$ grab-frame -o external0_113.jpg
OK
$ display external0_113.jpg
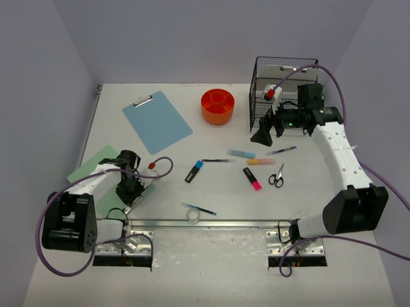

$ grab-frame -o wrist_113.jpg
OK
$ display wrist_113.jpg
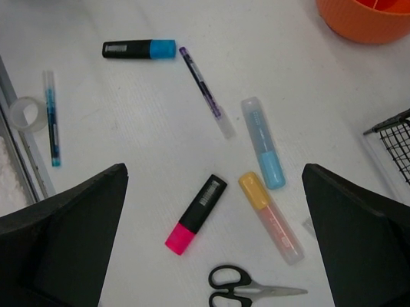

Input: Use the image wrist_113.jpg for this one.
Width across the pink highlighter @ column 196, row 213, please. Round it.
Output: 1 inch
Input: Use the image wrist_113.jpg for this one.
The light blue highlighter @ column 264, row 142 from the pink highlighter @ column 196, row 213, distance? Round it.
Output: 5 inches
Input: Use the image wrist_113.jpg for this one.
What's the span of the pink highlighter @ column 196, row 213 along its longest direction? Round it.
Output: 4 inches
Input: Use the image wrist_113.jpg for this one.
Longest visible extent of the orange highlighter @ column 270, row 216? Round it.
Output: 5 inches
